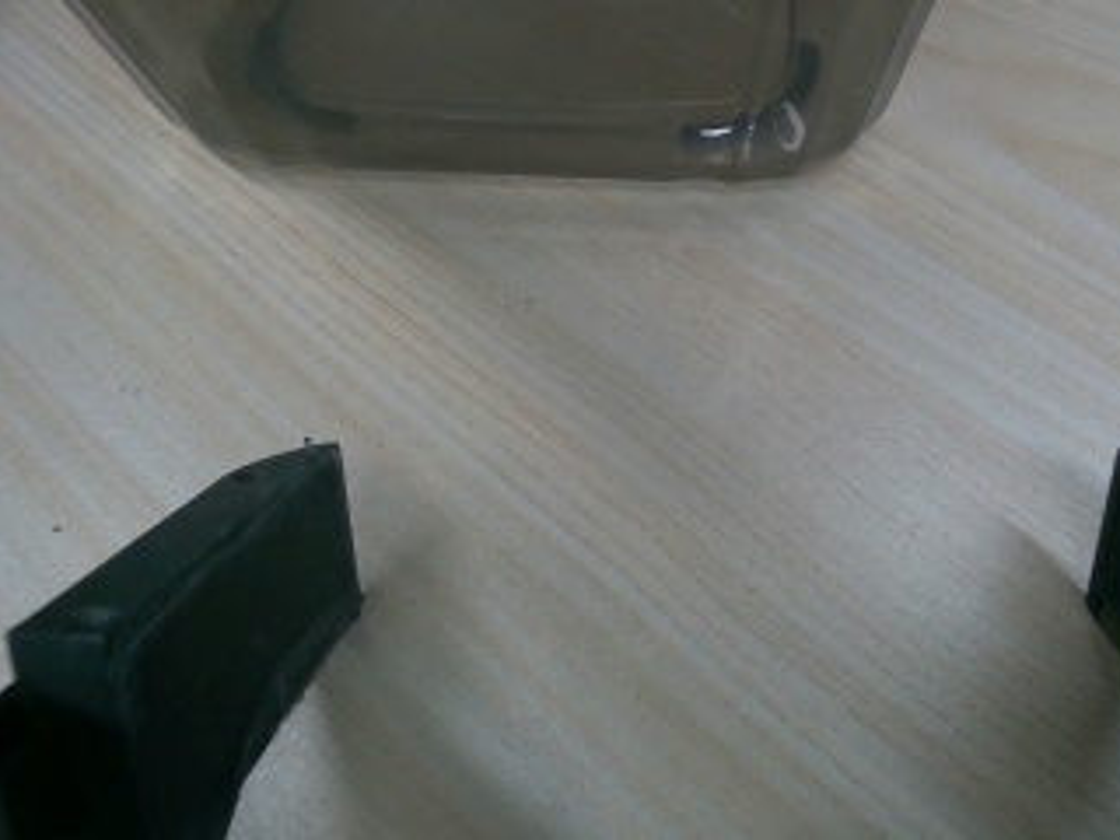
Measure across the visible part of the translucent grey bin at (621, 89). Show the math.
Real size ≈ 13.6 cm
Edge pixels: (152, 91), (890, 91)
Size in the image = 890 - 152 = 738 px
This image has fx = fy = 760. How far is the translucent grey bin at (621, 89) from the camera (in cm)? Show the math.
Distance from the camera = focal length · real size / size in the image = 760 · 13.6 / 738 = 14.0 cm
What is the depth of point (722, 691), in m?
0.094
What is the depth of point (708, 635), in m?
0.097
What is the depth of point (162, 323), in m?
0.118
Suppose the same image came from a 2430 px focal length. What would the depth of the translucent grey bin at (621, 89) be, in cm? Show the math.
Distance from the camera = focal length · real size / size in the image = 2430 · 13.6 / 738 = 44.8 cm
